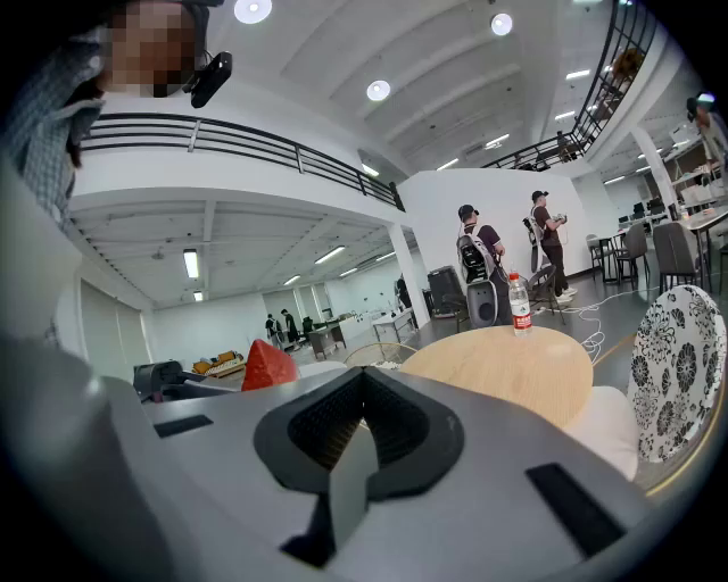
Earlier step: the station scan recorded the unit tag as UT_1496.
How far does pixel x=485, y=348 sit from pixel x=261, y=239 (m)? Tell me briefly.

It's about 3.48 metres.

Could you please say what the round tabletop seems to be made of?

It seems to be made of light-coloured wood.

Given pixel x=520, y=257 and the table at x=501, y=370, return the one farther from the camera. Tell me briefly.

The more distant is pixel x=520, y=257.

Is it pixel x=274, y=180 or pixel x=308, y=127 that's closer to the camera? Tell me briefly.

Pixel x=274, y=180 is closer.

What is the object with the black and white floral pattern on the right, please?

A chair

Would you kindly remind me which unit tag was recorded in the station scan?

UT_1496

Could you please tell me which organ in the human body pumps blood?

The heart

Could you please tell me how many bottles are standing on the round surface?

There is one bottle standing on it.

